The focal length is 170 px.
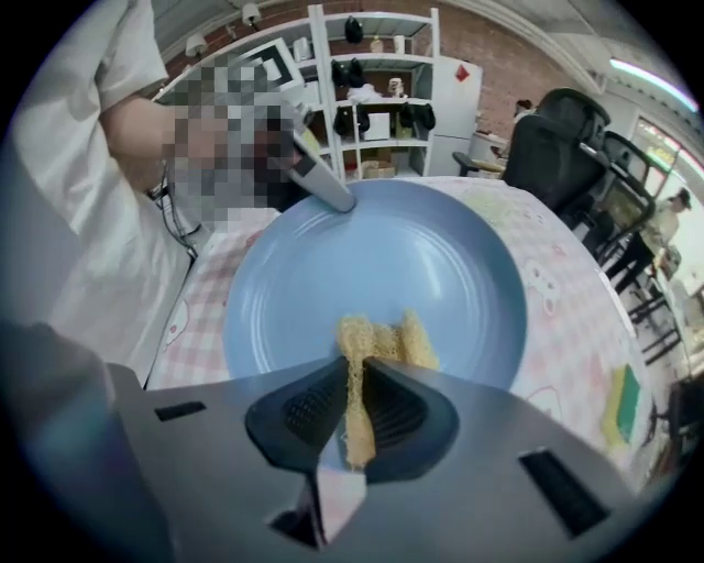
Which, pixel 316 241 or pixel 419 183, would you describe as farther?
pixel 419 183

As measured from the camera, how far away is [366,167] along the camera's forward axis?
1.578 meters

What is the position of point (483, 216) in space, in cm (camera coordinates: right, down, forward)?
(19.3, -9.3, 21.0)

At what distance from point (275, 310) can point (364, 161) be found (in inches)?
82.52

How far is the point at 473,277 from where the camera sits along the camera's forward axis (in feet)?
0.439

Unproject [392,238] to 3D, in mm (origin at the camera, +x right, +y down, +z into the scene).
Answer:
(35, -40, 166)

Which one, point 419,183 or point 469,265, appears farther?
point 419,183

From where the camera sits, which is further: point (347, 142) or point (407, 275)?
point (347, 142)

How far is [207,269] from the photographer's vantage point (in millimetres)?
210

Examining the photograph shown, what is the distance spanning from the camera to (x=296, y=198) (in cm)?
17.8

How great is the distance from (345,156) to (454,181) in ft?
5.622

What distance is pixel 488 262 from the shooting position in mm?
126

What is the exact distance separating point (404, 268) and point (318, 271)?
0.087 metres

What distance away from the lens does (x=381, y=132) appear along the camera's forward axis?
1.269 m

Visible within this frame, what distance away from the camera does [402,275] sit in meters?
0.154

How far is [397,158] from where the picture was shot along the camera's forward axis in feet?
5.938

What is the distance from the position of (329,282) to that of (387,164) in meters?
1.921

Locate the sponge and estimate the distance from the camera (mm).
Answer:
[380, 339], 119 mm
